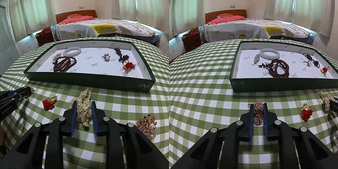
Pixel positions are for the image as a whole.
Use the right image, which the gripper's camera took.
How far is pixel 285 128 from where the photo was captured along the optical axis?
6.2cm

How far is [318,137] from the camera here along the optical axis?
0.088m

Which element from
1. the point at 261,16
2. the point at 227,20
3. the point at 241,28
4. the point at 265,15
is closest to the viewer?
the point at 241,28

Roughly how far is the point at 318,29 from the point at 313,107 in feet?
5.867

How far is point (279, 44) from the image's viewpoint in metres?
0.288

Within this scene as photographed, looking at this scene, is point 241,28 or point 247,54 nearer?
point 247,54

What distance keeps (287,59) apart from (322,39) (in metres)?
1.688

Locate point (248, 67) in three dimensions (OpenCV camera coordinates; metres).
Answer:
(-0.013, -0.043, 0.213)

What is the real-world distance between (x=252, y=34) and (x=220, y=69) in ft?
1.614

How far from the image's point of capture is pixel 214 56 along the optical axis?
0.270 meters

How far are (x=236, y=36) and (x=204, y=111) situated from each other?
2.517ft

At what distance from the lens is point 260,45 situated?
0.291 metres

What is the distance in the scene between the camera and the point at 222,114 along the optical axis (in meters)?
0.126

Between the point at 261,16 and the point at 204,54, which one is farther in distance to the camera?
the point at 261,16

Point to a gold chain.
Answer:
(258, 113)

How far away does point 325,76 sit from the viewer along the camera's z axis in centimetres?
20.4

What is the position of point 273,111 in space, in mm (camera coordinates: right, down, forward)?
(33, 44, 132)

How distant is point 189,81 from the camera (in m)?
0.179
